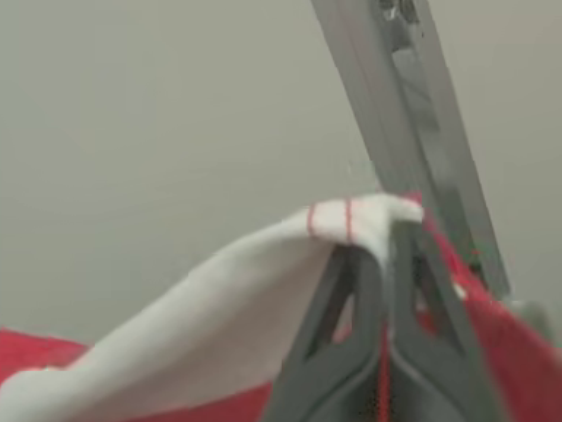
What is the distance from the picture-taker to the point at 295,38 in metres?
0.516

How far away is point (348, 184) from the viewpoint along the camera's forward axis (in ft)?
1.840

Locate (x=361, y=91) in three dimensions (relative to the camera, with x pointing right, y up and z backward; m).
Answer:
(0.058, 0.087, -0.514)

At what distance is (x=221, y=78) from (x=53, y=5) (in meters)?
0.161

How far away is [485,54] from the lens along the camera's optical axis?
461 millimetres

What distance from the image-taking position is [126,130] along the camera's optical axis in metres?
0.650

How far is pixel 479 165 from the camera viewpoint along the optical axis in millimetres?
508

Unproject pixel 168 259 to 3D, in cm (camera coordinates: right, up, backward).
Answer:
(-10.7, -4.6, -71.8)

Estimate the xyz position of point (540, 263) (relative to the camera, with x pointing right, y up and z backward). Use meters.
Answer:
(0.197, -0.040, -0.530)

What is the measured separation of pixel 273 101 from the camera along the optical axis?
556 millimetres

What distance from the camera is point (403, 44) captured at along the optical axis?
0.482 m

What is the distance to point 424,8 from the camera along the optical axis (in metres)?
0.464

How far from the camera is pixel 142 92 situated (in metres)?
0.617
